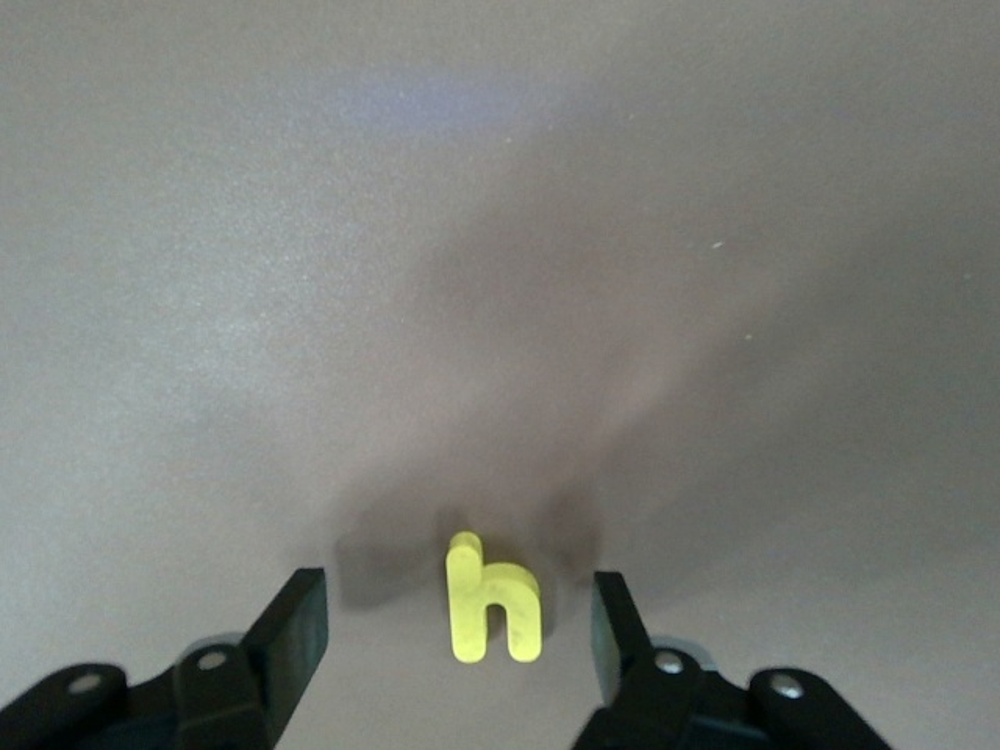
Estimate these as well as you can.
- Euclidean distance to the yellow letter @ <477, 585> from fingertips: 0.016 m
